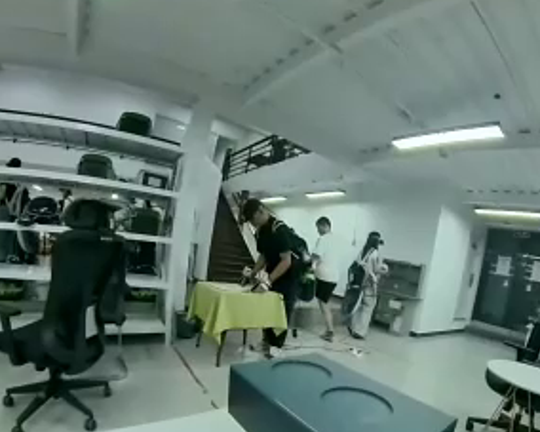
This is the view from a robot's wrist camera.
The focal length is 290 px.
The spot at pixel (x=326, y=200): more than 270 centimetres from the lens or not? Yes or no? Yes
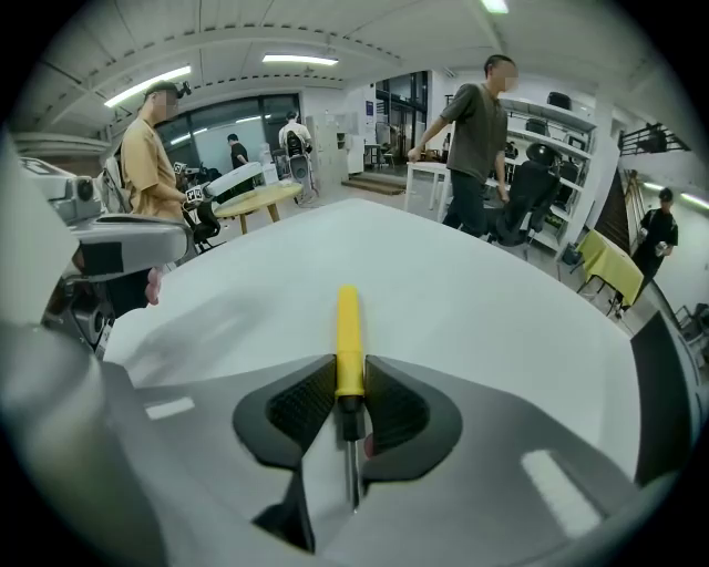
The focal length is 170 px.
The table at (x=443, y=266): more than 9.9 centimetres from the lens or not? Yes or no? Yes
